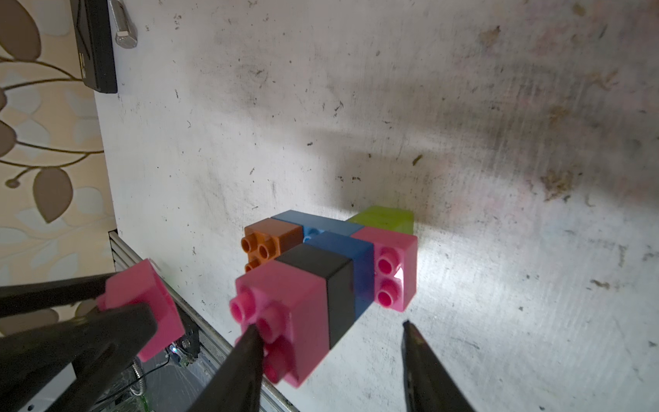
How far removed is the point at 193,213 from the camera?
1.133ft

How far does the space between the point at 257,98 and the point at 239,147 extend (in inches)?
2.10

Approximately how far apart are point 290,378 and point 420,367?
52mm

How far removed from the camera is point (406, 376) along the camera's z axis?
9.1cm

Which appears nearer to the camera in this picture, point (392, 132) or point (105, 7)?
point (392, 132)

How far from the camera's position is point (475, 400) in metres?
0.18

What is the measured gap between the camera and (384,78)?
0.16m

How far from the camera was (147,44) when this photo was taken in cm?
32.5

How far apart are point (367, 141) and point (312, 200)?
0.226 feet

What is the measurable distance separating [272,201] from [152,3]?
0.888ft

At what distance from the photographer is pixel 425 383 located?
7.4 centimetres

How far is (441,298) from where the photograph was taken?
6.88 inches

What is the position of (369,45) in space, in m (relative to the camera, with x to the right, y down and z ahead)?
(0.026, -0.097, 0.163)

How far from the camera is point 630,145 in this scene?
10.8cm

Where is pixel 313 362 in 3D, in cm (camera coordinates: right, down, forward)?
(-0.6, 5.9, 10.9)

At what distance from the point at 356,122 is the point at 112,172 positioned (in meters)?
0.55

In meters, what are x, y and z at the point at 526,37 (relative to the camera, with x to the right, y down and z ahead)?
(0.095, -0.076, 0.119)

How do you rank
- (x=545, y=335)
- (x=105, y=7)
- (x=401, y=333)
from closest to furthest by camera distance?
1. (x=545, y=335)
2. (x=401, y=333)
3. (x=105, y=7)

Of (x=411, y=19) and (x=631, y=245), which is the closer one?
(x=631, y=245)

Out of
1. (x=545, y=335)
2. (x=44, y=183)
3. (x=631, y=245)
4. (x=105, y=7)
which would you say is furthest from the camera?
(x=44, y=183)

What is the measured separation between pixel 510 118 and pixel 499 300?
0.10m

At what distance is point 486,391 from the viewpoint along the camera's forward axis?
17.2cm
